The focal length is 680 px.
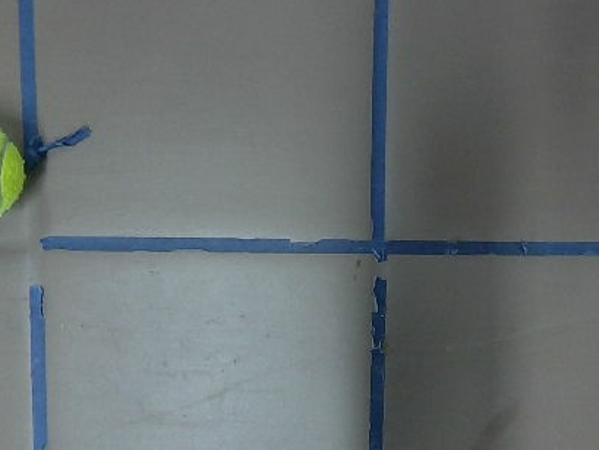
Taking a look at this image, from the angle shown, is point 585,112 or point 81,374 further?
point 81,374

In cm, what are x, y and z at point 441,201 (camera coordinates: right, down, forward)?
(10.1, -1.7, 47.5)

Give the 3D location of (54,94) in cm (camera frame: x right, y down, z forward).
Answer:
(-16.6, -8.9, 48.6)

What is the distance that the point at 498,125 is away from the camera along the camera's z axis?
0.47 m

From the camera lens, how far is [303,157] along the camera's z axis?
0.48m

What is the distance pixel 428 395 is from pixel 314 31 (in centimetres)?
27.0

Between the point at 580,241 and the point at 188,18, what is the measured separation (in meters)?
0.32

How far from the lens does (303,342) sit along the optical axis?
0.49m

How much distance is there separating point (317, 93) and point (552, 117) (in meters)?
0.17

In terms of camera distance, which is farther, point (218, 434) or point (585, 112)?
point (218, 434)

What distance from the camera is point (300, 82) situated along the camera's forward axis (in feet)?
1.56

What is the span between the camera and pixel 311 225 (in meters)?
0.48

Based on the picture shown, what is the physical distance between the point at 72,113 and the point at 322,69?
0.17 m

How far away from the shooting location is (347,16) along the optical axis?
47.0 centimetres

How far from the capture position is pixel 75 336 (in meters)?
0.50

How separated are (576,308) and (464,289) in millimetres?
83

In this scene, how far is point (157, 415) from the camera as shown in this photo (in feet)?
1.64

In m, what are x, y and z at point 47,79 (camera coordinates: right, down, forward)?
(-0.170, -0.099, 0.485)

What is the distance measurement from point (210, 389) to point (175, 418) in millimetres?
33

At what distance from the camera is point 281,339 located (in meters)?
0.49
